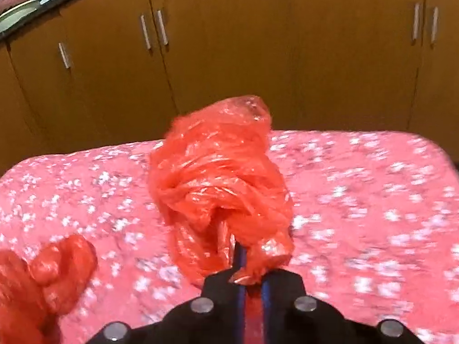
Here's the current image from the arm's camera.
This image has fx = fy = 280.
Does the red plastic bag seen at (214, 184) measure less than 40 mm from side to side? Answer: No
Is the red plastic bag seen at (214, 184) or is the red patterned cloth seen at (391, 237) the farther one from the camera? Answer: Farther: the red patterned cloth
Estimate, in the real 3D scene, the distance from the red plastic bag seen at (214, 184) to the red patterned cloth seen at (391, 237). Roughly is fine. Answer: Looks like 12 cm.
